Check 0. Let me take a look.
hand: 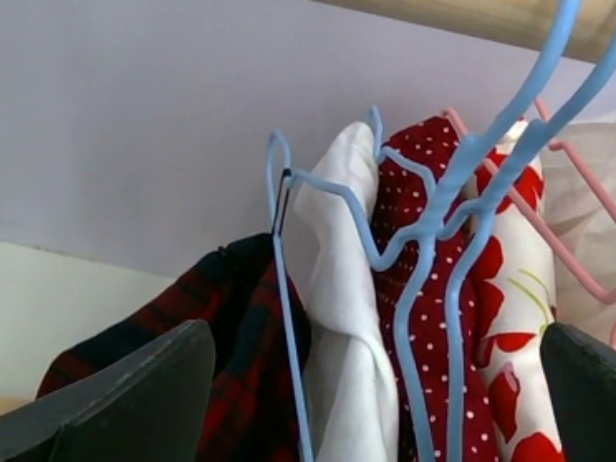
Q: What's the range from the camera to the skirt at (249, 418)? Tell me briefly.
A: I'd estimate 14.3 inches.
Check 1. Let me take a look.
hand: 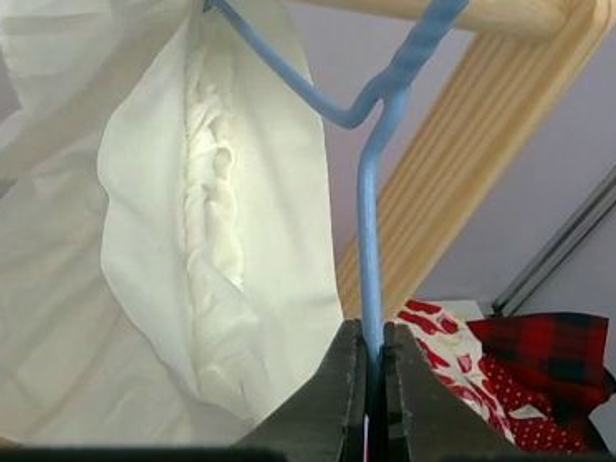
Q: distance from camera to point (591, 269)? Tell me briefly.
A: Close to 34.1 inches.
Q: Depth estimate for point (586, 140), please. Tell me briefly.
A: 29.6 inches or so.
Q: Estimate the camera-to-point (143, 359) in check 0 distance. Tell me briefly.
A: 4.7 inches, roughly.
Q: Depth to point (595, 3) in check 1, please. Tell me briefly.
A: Its depth is about 8.9 inches.
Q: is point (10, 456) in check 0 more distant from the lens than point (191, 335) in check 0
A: No.
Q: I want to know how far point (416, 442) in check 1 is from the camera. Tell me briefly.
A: Its depth is about 3.1 inches.
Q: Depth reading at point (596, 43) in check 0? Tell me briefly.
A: The depth is 4.7 inches.
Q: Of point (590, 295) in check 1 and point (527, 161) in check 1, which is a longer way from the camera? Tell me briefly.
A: Looks like point (590, 295) in check 1.
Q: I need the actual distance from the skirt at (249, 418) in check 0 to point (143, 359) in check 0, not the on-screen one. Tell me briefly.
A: Roughly 10.0 inches.
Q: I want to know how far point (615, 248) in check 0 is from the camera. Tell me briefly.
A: 12.4 inches from the camera.
